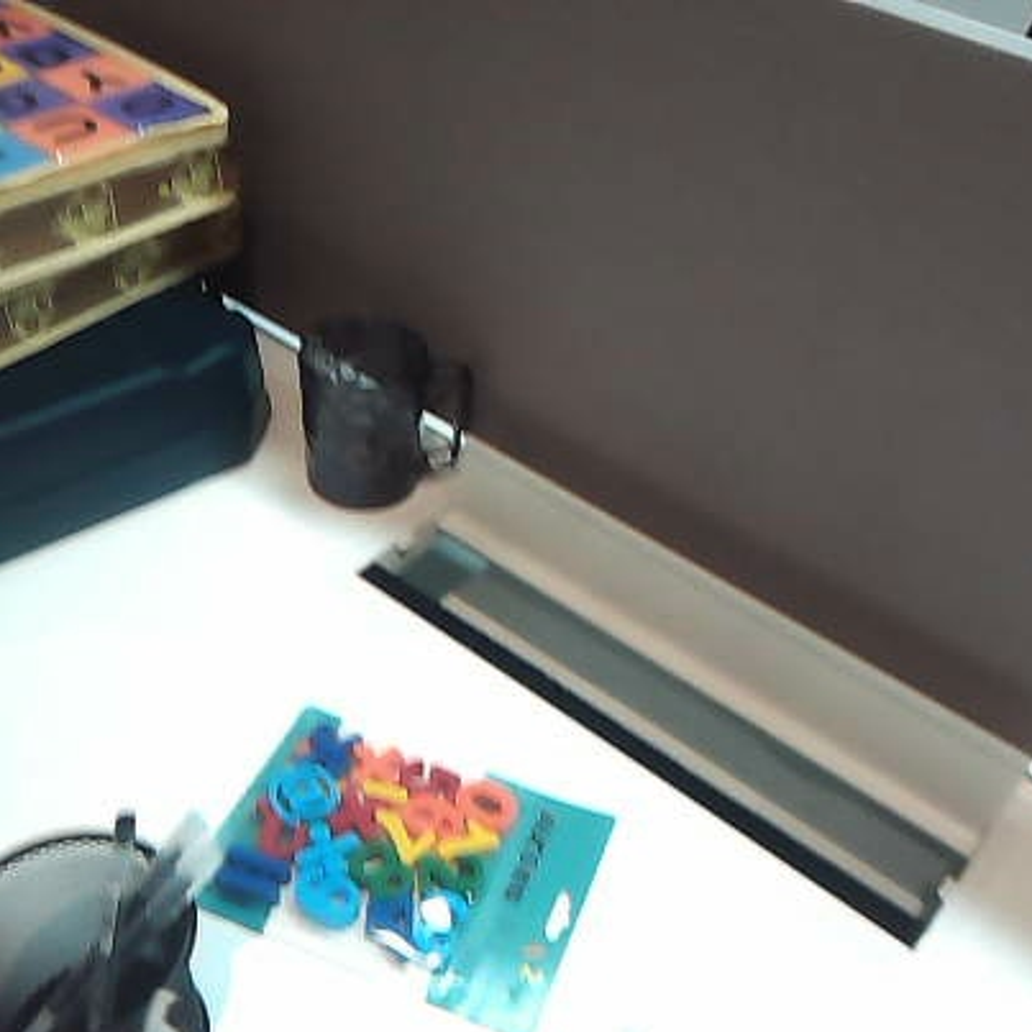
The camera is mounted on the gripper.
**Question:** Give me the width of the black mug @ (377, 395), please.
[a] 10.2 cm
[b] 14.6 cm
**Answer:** a

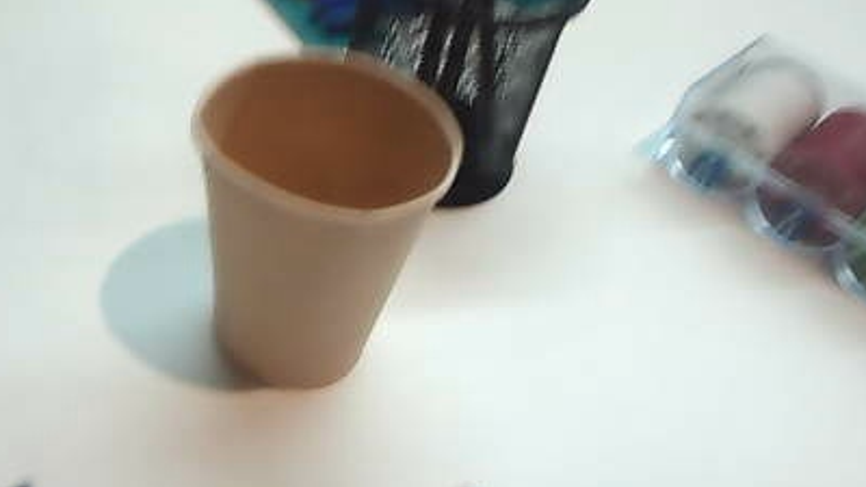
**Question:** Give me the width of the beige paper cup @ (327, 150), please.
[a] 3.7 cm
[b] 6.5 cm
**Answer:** b

